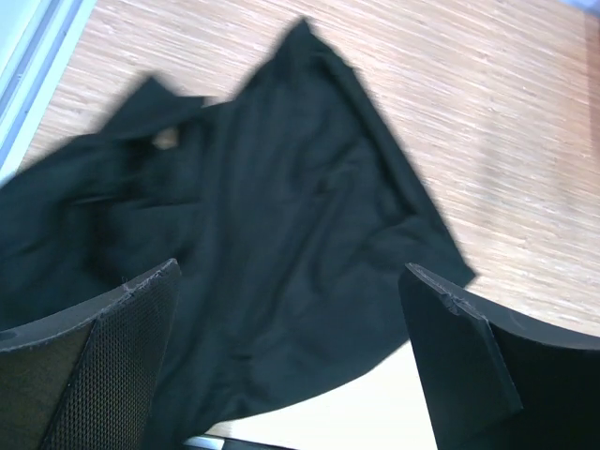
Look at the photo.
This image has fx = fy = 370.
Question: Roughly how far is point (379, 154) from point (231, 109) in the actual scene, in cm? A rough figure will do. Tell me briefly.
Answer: The actual distance between point (379, 154) and point (231, 109) is close to 18 centimeters.

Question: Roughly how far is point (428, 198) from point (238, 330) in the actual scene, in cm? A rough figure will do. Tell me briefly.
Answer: The actual distance between point (428, 198) and point (238, 330) is close to 27 centimeters.

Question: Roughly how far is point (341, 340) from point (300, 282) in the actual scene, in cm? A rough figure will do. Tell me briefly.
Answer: The actual distance between point (341, 340) and point (300, 282) is close to 7 centimeters.

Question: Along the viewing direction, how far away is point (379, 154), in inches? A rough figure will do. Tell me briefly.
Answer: Point (379, 154) is at a depth of 17 inches.

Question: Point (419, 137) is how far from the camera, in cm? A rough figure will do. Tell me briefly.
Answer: Point (419, 137) has a depth from the camera of 46 centimeters.

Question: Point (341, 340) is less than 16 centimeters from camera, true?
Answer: no

